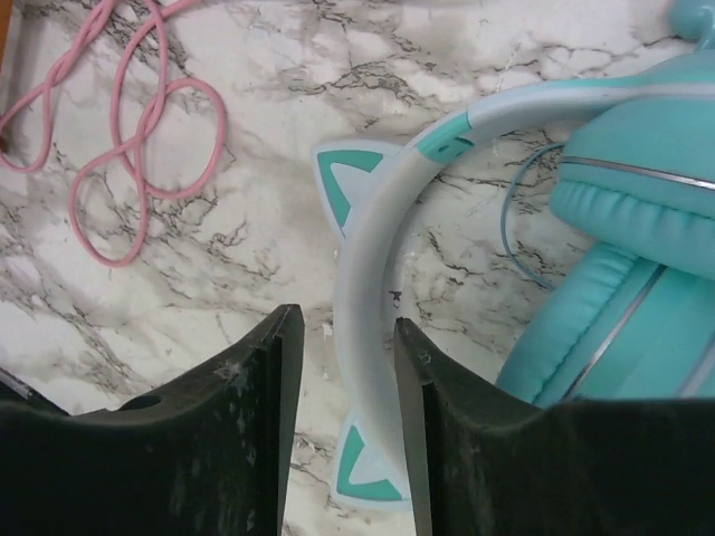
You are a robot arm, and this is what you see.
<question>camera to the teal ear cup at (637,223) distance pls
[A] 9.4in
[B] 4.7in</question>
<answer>B</answer>
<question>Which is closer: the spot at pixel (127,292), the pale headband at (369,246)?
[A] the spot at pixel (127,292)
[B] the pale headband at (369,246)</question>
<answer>B</answer>
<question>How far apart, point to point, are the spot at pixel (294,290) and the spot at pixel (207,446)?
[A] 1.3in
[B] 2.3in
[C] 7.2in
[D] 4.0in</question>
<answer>C</answer>
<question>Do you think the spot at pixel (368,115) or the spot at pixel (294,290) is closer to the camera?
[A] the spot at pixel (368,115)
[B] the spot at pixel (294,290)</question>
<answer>A</answer>
